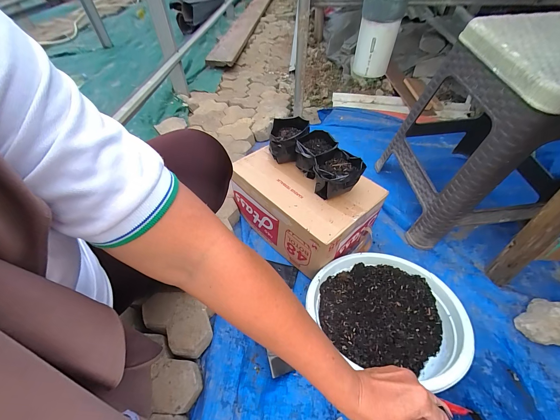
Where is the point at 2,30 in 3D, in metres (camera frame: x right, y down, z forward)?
(-0.145, -0.094, 0.132)

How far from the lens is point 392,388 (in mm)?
263

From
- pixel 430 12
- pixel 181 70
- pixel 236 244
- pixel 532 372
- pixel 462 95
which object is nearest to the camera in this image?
pixel 236 244

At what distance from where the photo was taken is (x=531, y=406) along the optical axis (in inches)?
19.70

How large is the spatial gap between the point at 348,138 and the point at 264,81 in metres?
0.790

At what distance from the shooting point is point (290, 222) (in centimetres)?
61.3

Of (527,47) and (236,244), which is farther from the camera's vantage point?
(527,47)

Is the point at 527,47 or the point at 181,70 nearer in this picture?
the point at 527,47

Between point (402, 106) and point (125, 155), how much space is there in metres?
1.314

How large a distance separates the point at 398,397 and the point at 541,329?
0.531 m

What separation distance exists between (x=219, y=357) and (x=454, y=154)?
1.011m

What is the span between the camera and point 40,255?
0.523 feet

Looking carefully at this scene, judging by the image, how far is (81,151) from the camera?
0.502 feet

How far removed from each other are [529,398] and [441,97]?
126.8 cm

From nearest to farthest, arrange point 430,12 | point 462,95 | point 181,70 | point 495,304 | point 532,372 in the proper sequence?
point 532,372 → point 495,304 → point 462,95 → point 181,70 → point 430,12

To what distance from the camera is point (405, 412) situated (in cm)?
24.9

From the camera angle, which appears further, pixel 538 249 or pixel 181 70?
pixel 181 70

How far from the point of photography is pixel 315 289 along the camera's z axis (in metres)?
0.592

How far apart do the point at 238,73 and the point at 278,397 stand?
1.676 meters

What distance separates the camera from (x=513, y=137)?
455 mm

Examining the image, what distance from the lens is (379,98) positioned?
1222 mm

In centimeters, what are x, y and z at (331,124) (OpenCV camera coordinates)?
(22.7, -37.8, 112.1)

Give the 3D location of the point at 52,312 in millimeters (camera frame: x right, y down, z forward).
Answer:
(-140, 63, 156)
